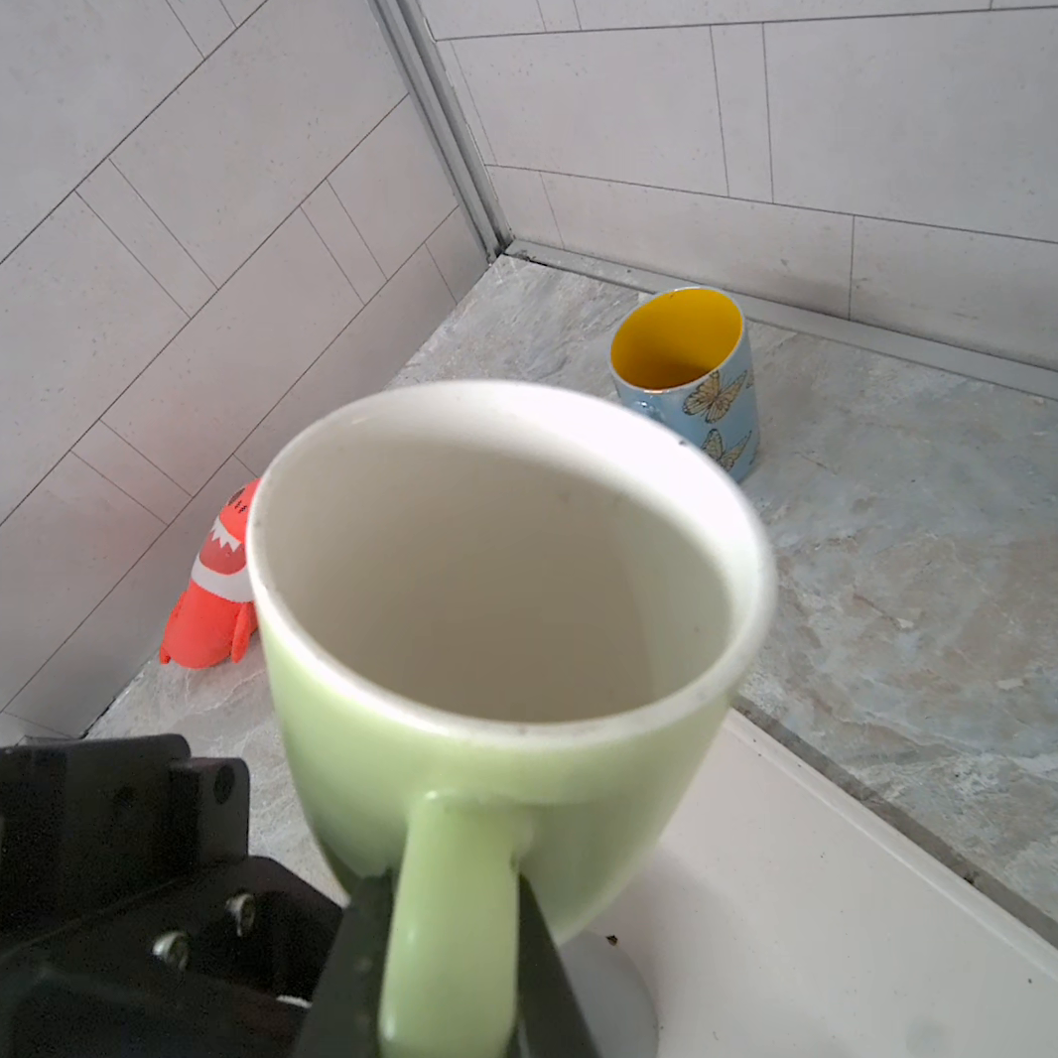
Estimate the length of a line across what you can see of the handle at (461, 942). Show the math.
Physical size ≈ 1.4 cm
Edges: (389, 937), (517, 946)
Size in pixels = √((517 - 389)² + (946 - 937)²) = 128 px
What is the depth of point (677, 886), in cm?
37.5
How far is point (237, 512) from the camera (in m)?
0.57
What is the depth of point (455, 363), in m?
0.69
